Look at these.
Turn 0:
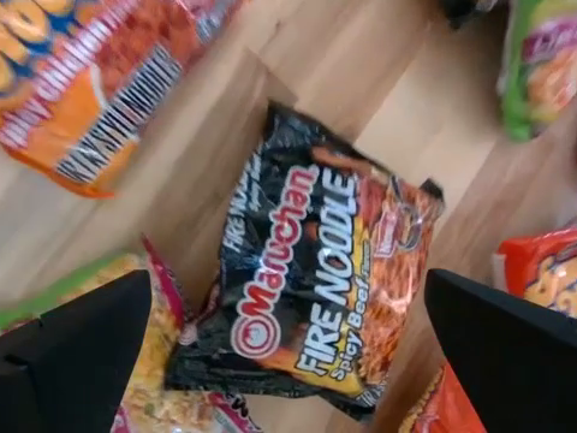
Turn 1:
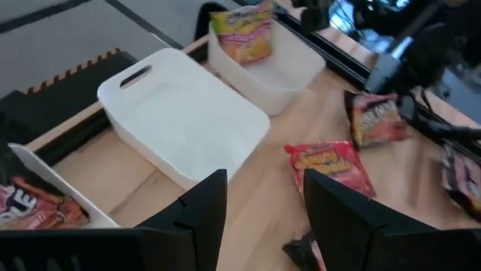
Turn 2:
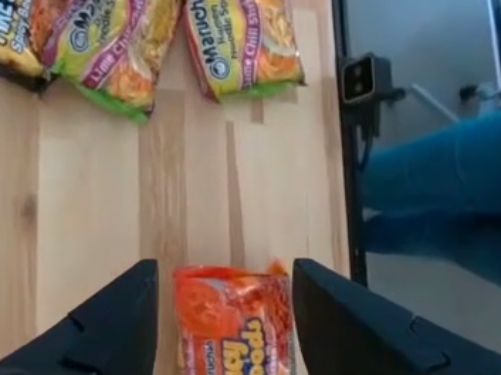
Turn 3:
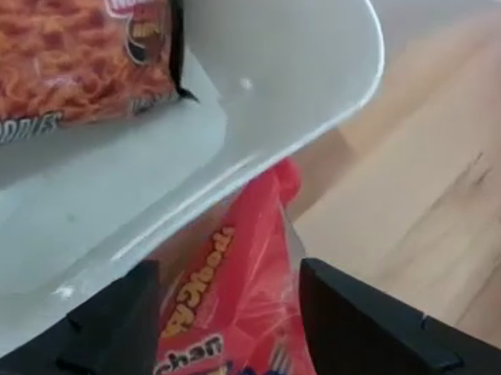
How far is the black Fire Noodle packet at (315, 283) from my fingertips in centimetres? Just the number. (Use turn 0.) 7.4
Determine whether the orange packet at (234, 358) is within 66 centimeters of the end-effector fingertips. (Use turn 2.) yes
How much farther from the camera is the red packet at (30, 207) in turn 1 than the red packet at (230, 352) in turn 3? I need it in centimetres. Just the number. 8.4
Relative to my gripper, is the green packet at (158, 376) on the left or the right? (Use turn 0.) left
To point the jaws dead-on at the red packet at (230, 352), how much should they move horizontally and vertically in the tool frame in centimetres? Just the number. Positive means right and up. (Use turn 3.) (+0.4, -3.2)
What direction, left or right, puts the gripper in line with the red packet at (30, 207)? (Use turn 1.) left
